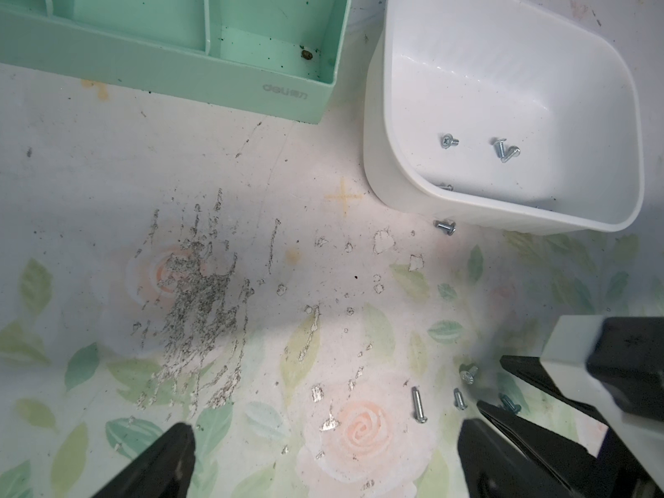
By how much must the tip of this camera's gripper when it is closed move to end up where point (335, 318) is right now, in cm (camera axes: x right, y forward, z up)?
(0.4, 12.8, 0.2)

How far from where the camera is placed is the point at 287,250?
0.218 m

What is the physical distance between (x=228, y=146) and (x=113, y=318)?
136mm

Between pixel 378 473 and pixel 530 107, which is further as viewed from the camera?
pixel 530 107

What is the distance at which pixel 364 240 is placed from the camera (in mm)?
237

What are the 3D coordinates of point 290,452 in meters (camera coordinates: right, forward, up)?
(-0.030, 0.197, -0.140)

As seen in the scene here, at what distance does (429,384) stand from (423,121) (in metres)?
0.222

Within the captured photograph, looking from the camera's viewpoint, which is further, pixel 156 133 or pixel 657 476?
pixel 156 133

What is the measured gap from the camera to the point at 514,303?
0.273 meters

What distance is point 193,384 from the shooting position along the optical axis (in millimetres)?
187

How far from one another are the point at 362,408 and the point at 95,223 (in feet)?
0.748

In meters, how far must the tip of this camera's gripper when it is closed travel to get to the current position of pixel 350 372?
0.132

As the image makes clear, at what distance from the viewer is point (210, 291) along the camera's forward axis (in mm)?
198

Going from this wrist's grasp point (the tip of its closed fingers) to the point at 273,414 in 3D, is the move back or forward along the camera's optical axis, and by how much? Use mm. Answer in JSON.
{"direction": "forward", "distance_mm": 106}

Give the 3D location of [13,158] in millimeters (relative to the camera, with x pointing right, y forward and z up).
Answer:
(-203, 178, 54)

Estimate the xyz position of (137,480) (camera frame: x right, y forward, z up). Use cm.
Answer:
(-4.7, 6.4, -5.2)

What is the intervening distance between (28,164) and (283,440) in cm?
24.3

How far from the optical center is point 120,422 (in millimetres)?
172

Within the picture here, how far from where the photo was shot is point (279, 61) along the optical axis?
0.778ft

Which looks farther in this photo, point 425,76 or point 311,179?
point 425,76

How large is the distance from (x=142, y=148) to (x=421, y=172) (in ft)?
0.735

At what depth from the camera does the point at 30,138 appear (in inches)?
7.20

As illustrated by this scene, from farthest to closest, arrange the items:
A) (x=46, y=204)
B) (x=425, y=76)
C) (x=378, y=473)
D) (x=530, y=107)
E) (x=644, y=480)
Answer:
1. (x=530, y=107)
2. (x=425, y=76)
3. (x=378, y=473)
4. (x=46, y=204)
5. (x=644, y=480)

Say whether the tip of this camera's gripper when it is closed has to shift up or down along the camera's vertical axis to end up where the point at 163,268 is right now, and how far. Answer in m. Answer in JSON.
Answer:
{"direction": "up", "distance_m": 0.042}

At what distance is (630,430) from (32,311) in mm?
322

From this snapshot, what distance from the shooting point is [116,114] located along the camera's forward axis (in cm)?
19.9

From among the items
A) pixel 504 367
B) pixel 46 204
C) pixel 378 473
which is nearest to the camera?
pixel 46 204
